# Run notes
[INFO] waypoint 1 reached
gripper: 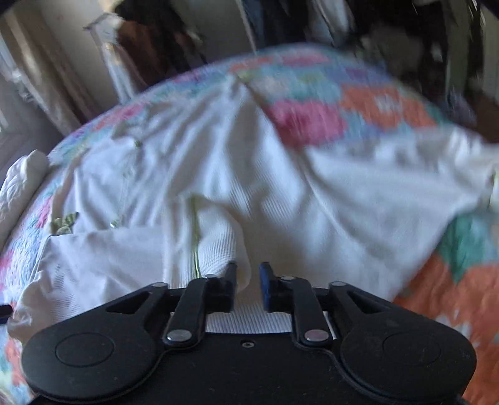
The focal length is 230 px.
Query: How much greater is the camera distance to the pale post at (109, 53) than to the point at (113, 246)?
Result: About 53.9 centimetres.
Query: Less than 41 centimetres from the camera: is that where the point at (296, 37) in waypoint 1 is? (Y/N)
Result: N.
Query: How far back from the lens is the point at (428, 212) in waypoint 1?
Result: About 16.9 centimetres.
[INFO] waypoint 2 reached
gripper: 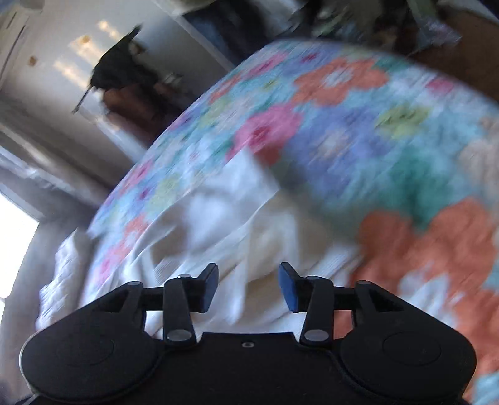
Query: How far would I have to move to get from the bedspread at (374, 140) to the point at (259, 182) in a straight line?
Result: About 14.3 centimetres.
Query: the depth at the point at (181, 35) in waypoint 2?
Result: About 94.2 centimetres.
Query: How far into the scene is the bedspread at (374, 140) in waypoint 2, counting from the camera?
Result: About 21.4 centimetres.
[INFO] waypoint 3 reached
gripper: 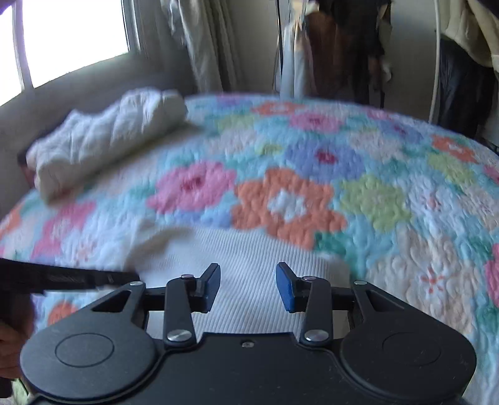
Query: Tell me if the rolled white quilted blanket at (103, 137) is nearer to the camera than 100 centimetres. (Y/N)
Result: Y.
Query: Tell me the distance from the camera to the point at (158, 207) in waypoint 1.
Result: About 27.4 centimetres.
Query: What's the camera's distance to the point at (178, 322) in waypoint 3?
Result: About 6.2 centimetres.
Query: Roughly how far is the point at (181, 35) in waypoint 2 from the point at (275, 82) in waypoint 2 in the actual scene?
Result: About 94.9 centimetres.
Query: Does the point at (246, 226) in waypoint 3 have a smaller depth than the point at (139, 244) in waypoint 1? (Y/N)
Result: N.
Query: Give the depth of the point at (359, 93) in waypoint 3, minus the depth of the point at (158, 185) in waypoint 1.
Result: 56.6 centimetres.
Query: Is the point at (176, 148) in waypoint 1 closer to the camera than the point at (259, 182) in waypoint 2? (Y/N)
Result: N.
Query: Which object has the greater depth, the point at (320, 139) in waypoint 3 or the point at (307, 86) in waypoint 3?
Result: The point at (307, 86) in waypoint 3.
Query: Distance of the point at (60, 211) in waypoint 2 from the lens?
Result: About 132.4 centimetres.
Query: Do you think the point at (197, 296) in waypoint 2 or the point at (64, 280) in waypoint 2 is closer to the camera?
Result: The point at (197, 296) in waypoint 2.
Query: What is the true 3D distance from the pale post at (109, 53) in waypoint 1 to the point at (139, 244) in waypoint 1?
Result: About 116.1 centimetres.
